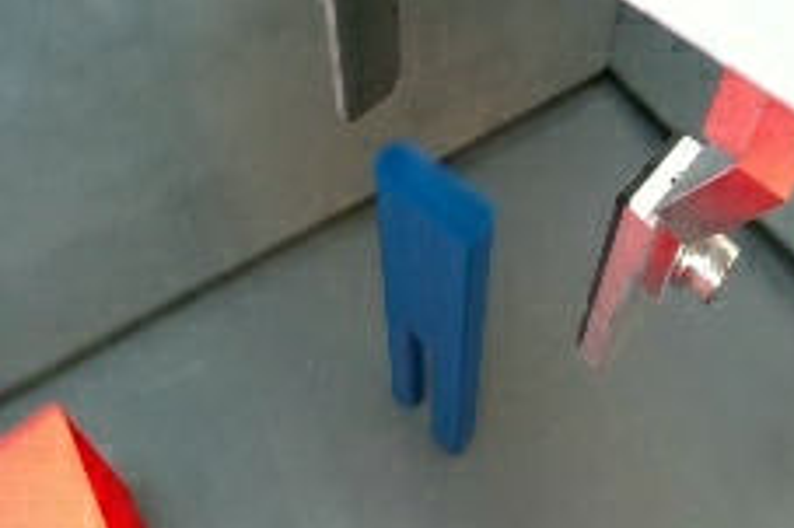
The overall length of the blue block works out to 9.8 centimeters.
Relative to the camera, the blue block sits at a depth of 15.8 centimeters.
